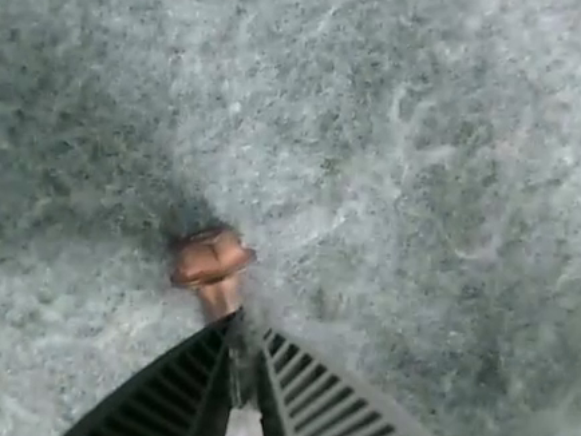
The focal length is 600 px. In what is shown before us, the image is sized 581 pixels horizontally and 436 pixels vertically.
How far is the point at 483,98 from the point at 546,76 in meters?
0.019

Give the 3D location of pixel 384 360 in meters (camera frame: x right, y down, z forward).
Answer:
(0.025, 0.037, 0.157)

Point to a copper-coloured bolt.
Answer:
(212,264)

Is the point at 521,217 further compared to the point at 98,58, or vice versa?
the point at 521,217

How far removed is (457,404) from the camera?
163mm

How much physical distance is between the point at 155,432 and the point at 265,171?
7.3 cm

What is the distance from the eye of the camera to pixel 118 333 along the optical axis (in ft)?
0.462

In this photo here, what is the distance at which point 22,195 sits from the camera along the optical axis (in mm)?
135

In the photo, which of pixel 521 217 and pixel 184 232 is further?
pixel 521 217

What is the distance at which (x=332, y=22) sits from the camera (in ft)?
0.493

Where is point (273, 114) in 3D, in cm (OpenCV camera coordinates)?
(-0.4, -2.5, 14.8)

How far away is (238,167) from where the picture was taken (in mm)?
146

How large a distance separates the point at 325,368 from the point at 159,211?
0.060 metres

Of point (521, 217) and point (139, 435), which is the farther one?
point (521, 217)

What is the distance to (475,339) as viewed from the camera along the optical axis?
16.3 centimetres

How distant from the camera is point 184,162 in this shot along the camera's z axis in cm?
14.3

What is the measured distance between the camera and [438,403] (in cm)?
16.1

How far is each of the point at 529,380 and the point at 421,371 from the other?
0.106 ft
